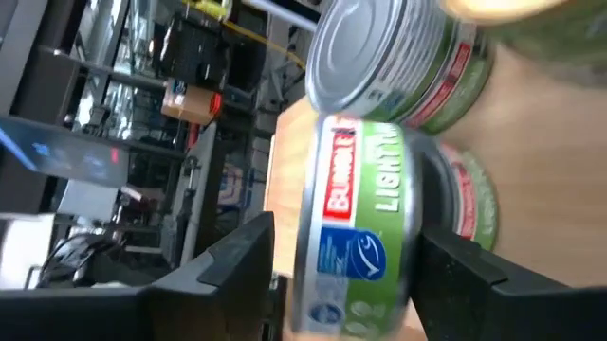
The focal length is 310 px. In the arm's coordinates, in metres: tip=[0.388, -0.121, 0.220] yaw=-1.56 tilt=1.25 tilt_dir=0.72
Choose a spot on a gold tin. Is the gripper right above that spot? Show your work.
Gold tin: at (531, 24)
Going straight down, the gripper lands at: (484, 245)
Error right in the image ≈ 0.066 m
Error up in the image ≈ 0.043 m
Image right, in the arm's axes = (cos(yaw), sin(yaw)) = (cos(-1.56), sin(-1.56)) = (0.011, -1.000)
Image up, in the arm's axes = (-sin(yaw), cos(yaw)) = (1.000, 0.011)
Move = error right × image right + error up × image up = 0.066 × (0.011, -1.000) + 0.043 × (1.000, 0.011) = (0.044, -0.066) m
Target = tip + move = (0.388, -0.121) + (0.044, -0.066) = (0.432, -0.187) m
Distance to move = √(0.044² + (-0.066)²) = 0.079 m
Lined up (within 0.02 m)? 0.079 ≥ 0.02, so no
